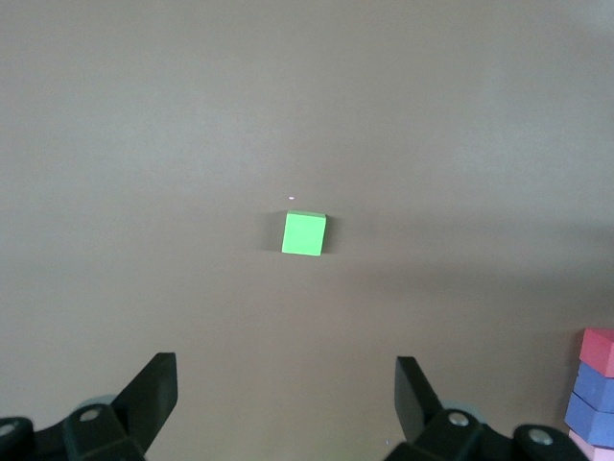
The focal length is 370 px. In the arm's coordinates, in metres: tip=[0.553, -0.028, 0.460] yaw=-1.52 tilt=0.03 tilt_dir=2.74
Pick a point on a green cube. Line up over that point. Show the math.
Green cube: at (303, 235)
Going straight down, the gripper lands at: (307, 244)
Error right in the image ≈ -0.005 m
Error up in the image ≈ 0.013 m
Image right, in the arm's axes = (cos(yaw), sin(yaw)) = (cos(-1.52), sin(-1.52)) = (0.051, -0.999)
Image up, in the arm's axes = (-sin(yaw), cos(yaw)) = (0.999, 0.051)
Move = error right × image right + error up × image up = -0.005 × (0.051, -0.999) + 0.013 × (0.999, 0.051) = (0.013, 0.006) m
Goal = tip + move = (0.553, -0.028) + (0.013, 0.006) = (0.566, -0.022) m
Distance to move = √(0.013² + 0.006²) = 0.014 m
Lined up to begin with (within 0.02 m)? 0.014 < 0.02, so yes
